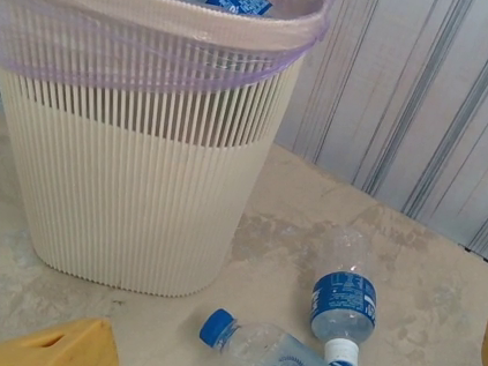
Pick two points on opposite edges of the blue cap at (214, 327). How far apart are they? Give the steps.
Real size ~ 3.1 cm
Endpoints: (204, 341), (227, 312)
Apparent size = sqrt((227 - 204)**2 + (341 - 312)**2) = 37 px
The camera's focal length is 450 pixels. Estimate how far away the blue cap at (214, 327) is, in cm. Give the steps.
Depth = focal length * real size / apparent size = 450 * 3.1 / 37 = 37.7 cm
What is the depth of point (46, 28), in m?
0.28
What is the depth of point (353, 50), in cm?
67.3
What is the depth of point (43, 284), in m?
0.42
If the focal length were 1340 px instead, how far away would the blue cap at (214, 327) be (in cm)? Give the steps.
Depth = focal length * real size / apparent size = 1340 * 3.1 / 37 = 112.3 cm
